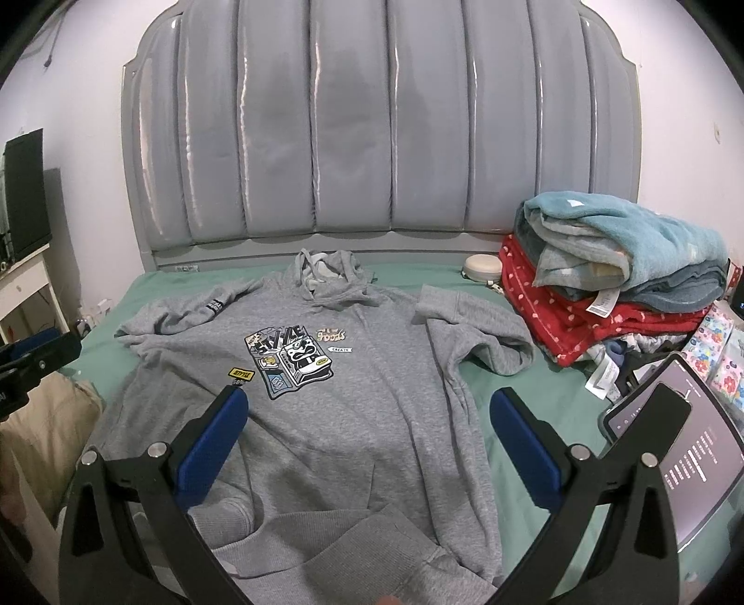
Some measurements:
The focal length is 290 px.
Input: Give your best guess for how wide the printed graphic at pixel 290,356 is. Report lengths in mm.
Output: 97 millimeters
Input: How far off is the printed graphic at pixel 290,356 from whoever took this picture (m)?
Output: 0.409 meters
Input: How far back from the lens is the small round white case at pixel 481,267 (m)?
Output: 0.580 meters
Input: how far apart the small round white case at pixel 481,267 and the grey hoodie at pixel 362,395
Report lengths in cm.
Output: 39.6 centimeters
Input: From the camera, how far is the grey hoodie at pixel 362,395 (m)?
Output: 0.344 meters
